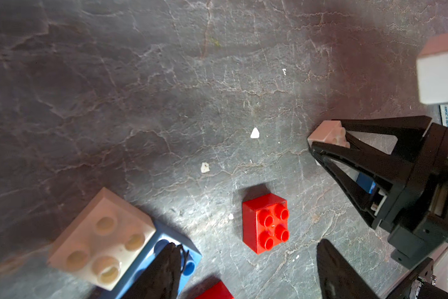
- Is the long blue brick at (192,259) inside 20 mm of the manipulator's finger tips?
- No.
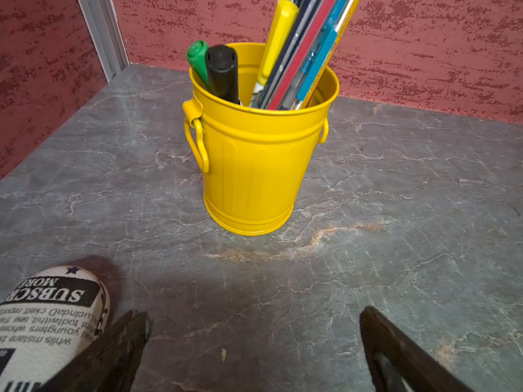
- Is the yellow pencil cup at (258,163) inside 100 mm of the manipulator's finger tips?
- Yes.
